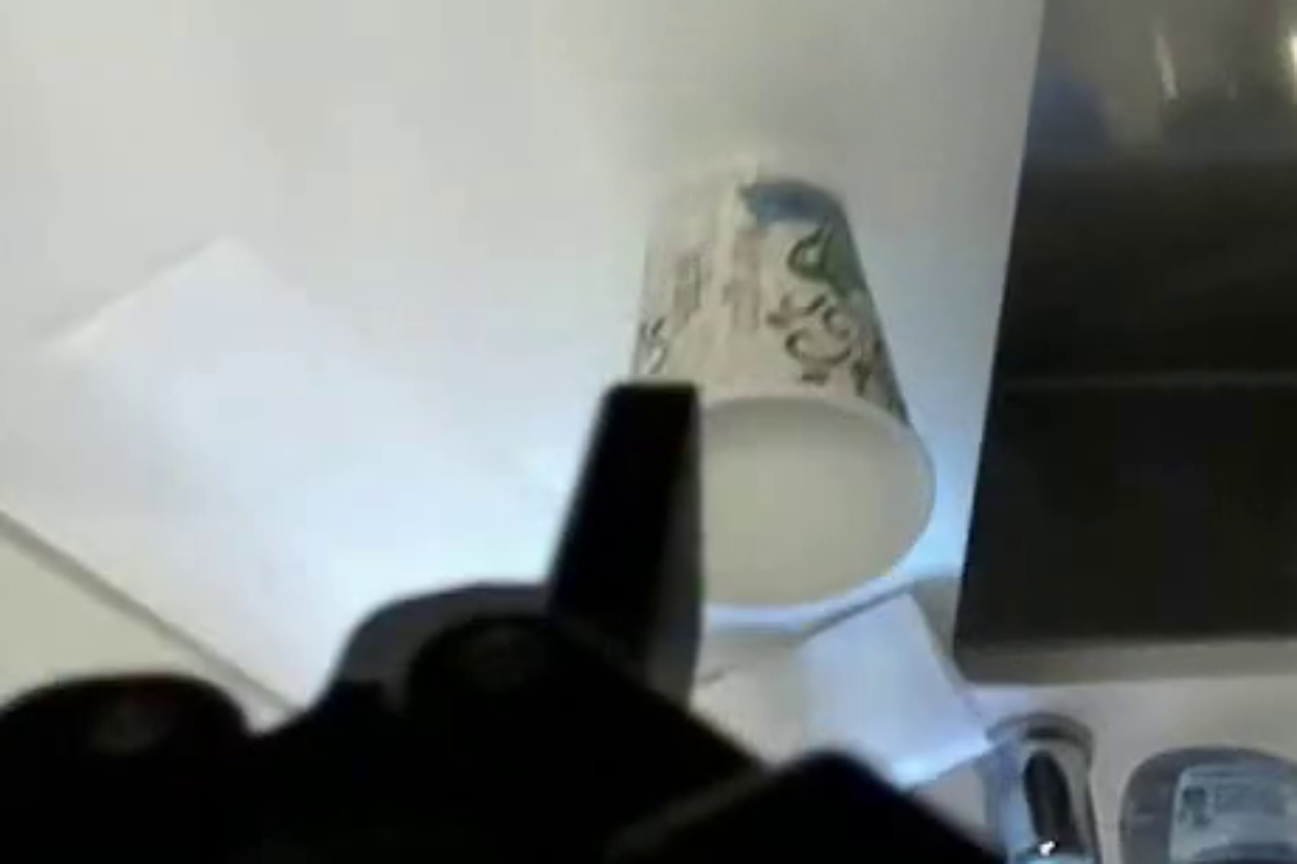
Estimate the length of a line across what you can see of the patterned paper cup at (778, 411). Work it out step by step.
Actual size ≈ 13.1 cm
Opposite edges: (705, 178), (841, 610)
Size in the image = sqrt((841 - 705)^2 + (610 - 178)^2) = 453 px
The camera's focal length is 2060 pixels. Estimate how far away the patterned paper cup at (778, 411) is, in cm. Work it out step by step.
Depth = focal length * actual size / size in the image = 2060 * 13.1 / 453 = 59.6 cm
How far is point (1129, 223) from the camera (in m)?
0.89
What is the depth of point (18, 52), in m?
0.56
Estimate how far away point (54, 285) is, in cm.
62.1
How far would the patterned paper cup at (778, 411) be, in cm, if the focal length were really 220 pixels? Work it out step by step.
Depth = focal length * actual size / size in the image = 220 * 13.1 / 453 = 6.4 cm
